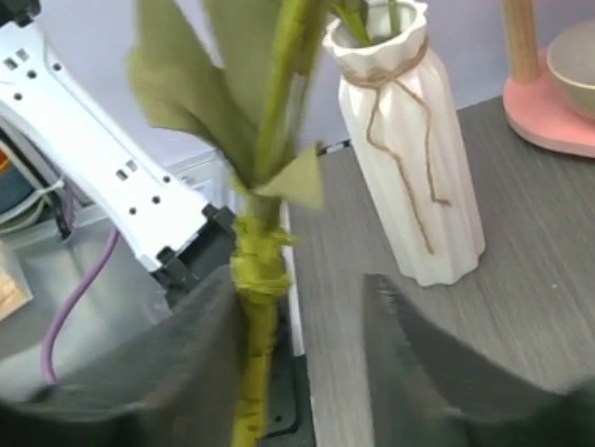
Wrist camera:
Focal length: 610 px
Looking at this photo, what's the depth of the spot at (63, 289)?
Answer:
That's 717 mm.
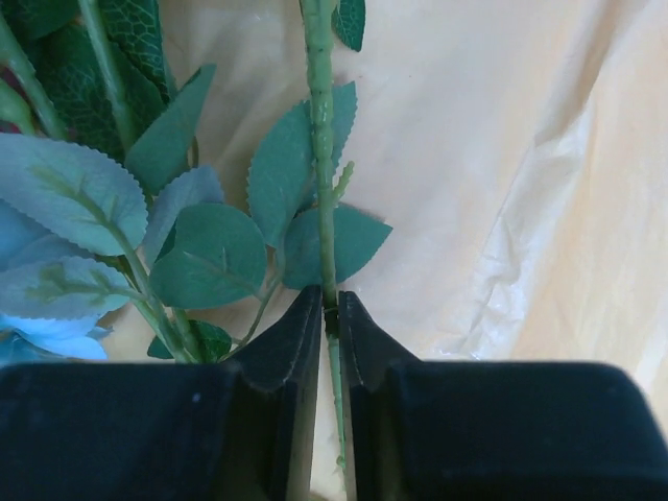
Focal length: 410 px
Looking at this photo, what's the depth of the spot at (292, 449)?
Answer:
That's 66 mm.
